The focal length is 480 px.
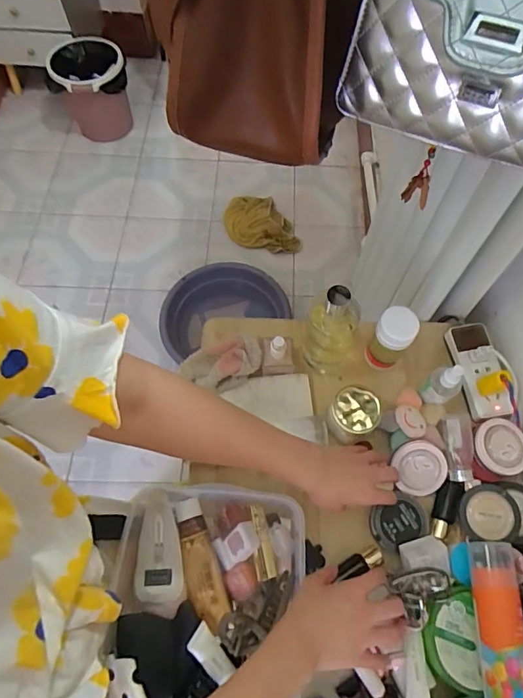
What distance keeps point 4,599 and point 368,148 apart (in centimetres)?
157.0

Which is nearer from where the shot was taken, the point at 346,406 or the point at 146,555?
the point at 146,555

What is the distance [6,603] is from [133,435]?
13.2 cm

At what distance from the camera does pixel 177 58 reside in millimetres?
343

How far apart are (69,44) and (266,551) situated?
2012 millimetres

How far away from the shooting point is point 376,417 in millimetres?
607

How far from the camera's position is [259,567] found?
0.557 metres

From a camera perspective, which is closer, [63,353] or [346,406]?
[63,353]

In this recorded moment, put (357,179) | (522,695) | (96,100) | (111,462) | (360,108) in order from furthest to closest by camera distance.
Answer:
(96,100)
(357,179)
(111,462)
(522,695)
(360,108)

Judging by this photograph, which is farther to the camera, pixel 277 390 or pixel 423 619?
pixel 277 390

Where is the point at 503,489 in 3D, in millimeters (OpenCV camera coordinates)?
(314, 180, 608)

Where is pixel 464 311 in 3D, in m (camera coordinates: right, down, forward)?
(0.320, -0.059, 0.722)

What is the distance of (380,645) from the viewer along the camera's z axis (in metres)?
0.497

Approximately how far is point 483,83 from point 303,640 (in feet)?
1.548

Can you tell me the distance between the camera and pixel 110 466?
4.473 ft

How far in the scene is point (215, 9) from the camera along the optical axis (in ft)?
1.032

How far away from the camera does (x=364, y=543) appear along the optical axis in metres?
0.619

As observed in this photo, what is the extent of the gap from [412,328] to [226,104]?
36.3cm

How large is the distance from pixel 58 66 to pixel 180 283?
3.944ft

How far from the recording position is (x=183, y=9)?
1.013 ft

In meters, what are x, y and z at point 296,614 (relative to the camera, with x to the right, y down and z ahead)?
(0.034, 0.244, 0.458)

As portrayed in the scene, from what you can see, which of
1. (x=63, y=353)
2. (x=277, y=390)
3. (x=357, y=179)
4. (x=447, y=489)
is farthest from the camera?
(x=357, y=179)

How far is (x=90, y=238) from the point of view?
1.698m
